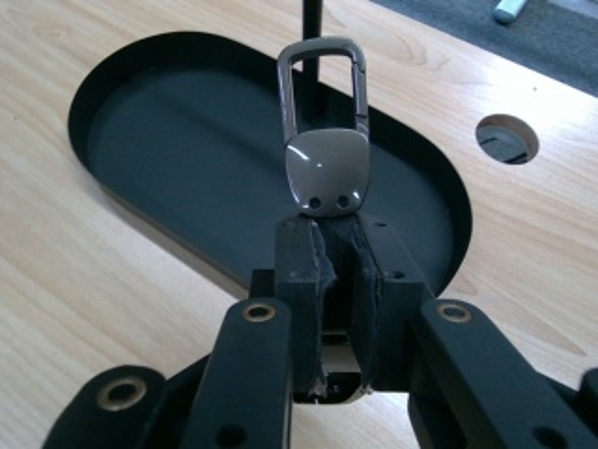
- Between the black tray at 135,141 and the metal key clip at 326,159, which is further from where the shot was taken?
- The black tray.
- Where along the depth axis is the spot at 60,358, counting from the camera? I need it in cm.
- 24.3 cm.
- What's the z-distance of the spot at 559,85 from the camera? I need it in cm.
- 35.1 cm.
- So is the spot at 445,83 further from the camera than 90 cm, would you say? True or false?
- False.
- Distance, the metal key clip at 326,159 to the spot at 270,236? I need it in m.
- 0.173 m.
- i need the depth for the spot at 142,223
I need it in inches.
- 11.1 in.
